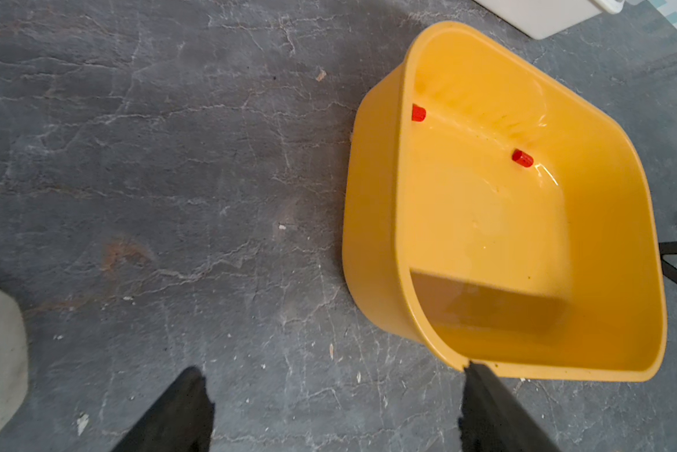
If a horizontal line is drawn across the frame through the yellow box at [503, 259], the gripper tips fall below it.
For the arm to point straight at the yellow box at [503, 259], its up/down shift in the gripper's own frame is 0.094 metres down.
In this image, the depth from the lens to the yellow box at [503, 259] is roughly 0.284 metres.
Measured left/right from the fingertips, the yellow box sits 0.128 metres to the right.
